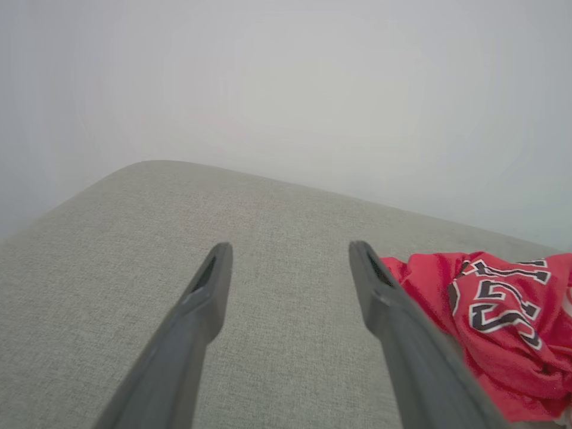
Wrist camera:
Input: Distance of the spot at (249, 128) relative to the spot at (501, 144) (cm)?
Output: 54.1 centimetres.
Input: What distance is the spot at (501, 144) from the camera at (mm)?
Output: 605 millimetres.
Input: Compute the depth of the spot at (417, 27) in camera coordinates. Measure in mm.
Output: 499 millimetres.
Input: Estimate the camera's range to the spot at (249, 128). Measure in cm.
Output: 61.4 centimetres.
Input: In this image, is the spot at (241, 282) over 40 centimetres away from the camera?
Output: No.
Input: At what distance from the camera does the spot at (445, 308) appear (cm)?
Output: 26.6 centimetres.
